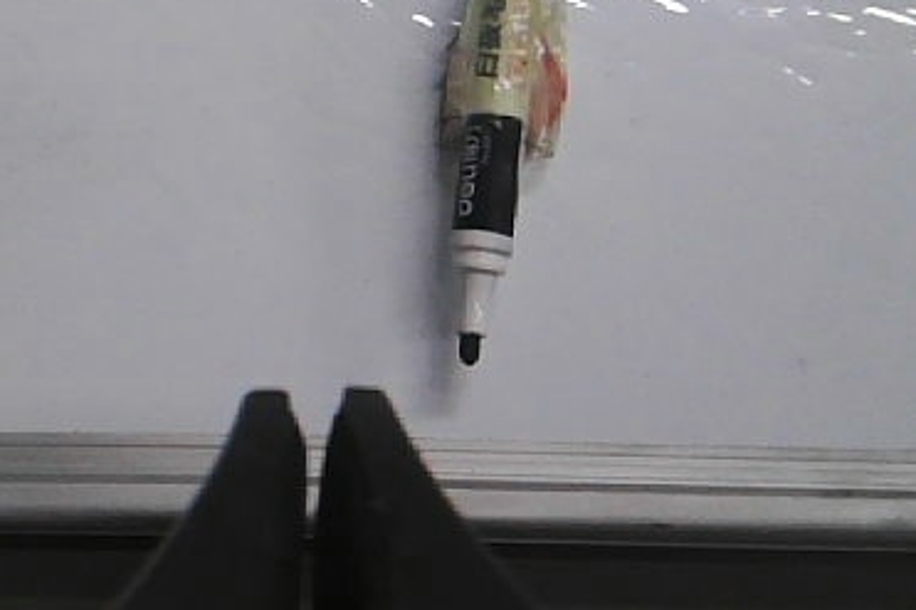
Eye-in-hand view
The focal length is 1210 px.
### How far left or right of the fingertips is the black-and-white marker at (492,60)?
Something like 4.4 cm to the right.

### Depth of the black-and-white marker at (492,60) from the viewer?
The black-and-white marker at (492,60) sits about 28.1 cm away.

